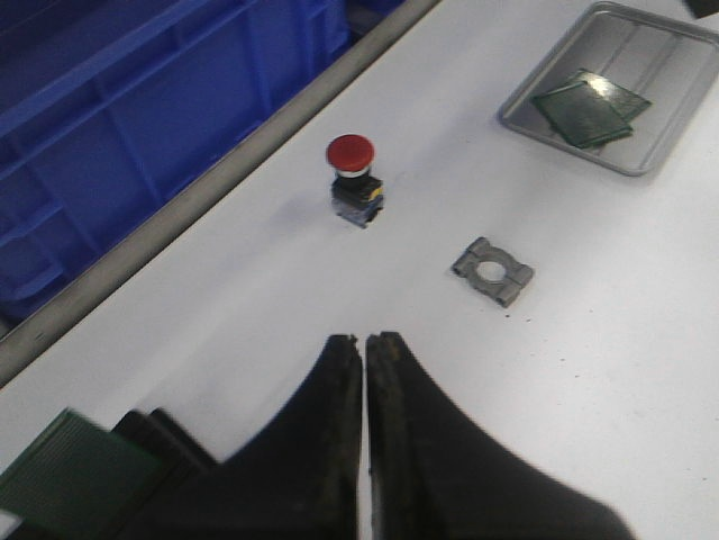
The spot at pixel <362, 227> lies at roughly 47.7cm from the camera.
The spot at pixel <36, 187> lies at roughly 36.2cm from the camera.
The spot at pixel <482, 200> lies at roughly 48.5cm from the camera.
